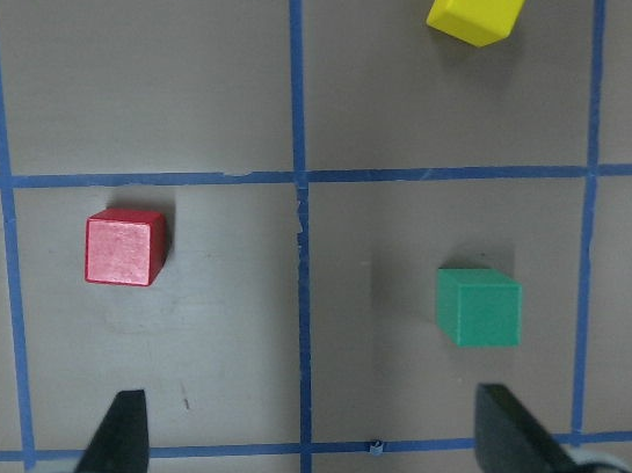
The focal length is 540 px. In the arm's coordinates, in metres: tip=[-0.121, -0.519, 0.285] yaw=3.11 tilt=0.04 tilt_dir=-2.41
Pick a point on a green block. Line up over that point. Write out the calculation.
Green block: at (479, 302)
Where the gripper would land: (272, 245)
Error right in the picture: about 0.153 m
Error up in the picture: about -0.038 m
Picture right, in the arm's axes = (cos(yaw), sin(yaw)) = (cos(3.11), sin(3.11)) = (-1.000, 0.032)
Picture up, in the arm's axes = (-sin(yaw), cos(yaw)) = (-0.032, -1.000)
Move = error right * picture right + error up * picture up = 0.153 * (-1.000, 0.032) + (-0.038) * (-0.032, -1.000) = (-0.152, 0.043) m
New position = tip + move = (-0.121, -0.519) + (-0.152, 0.043) = (-0.273, -0.476) m
Length of the move = sqrt((-0.152)^2 + 0.043^2) = 0.158 m
Lined up before the move (within 0.02 m)? 0.158 >= 0.02, so no
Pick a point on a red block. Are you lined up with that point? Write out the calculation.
Red block: at (126, 239)
Where the gripper would land: (272, 245)
Error right in the picture: about -0.109 m
Error up in the picture: about 0.016 m
Picture right, in the arm's axes = (cos(yaw), sin(yaw)) = (cos(3.11), sin(3.11)) = (-1.000, 0.032)
Picture up, in the arm's axes = (-sin(yaw), cos(yaw)) = (-0.032, -1.000)
Move = error right * picture right + error up * picture up = -0.109 * (-1.000, 0.032) + 0.016 * (-0.032, -1.000) = (0.108, -0.019) m
New position = tip + move = (-0.121, -0.519) + (0.108, -0.019) = (-0.013, -0.538) m
Length of the move = sqrt(0.108^2 + (-0.019)^2) = 0.110 m
Lined up (within 0.02 m)? 0.110 >= 0.02, so no
